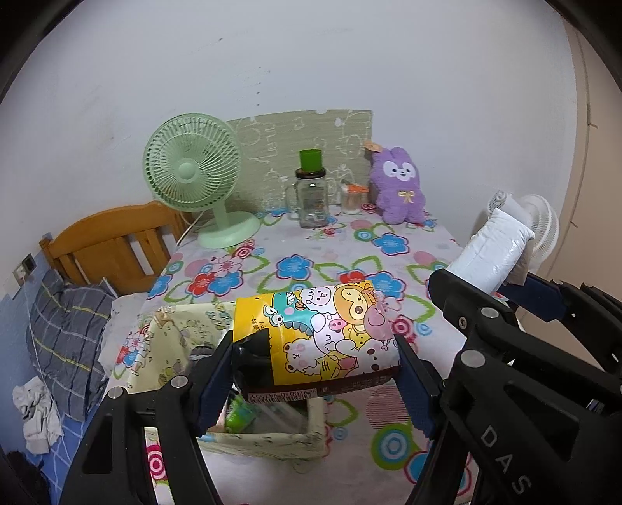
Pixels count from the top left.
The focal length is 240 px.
the flowery table located at [296, 267] distance from viewpoint: 46cm
3D dist the headboard located at [113, 244] to the yellow cartoon tissue pack located at [327, 338]: 95cm
the pale green fabric box located at [268, 443] distance to camera: 14cm
the headboard located at [113, 244] or pixel [255, 358] nearer camera: pixel [255, 358]
